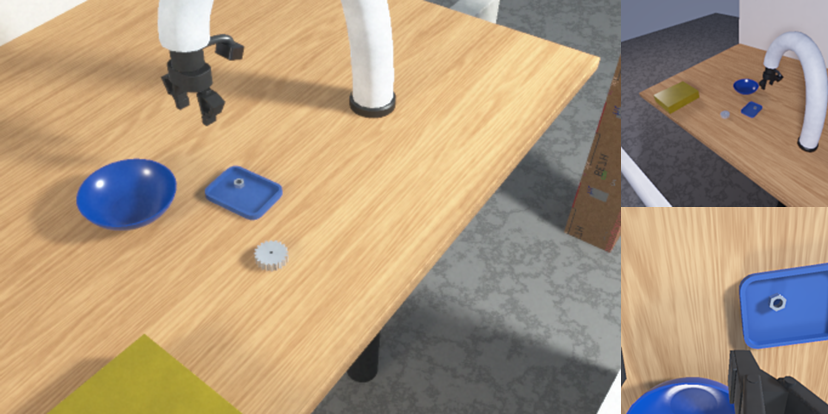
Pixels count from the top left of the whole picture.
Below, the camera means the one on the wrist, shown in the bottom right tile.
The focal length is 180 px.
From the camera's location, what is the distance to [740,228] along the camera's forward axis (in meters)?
0.18

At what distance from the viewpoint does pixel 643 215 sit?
0.17m

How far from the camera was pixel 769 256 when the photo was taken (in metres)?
0.19

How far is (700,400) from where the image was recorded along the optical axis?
10.17 inches

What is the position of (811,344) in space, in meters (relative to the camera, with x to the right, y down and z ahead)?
(0.109, 0.043, 0.239)

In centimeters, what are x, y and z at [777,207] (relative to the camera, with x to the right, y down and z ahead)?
(4.9, -9.7, 17.5)

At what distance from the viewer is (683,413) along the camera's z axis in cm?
26.7

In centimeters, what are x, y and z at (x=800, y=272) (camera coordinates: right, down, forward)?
(7.6, -3.9, 19.0)

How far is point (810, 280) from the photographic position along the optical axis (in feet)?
0.67

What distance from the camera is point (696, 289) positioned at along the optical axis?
0.20m

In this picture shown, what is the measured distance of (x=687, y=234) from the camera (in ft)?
0.58

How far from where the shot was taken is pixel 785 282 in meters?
0.20
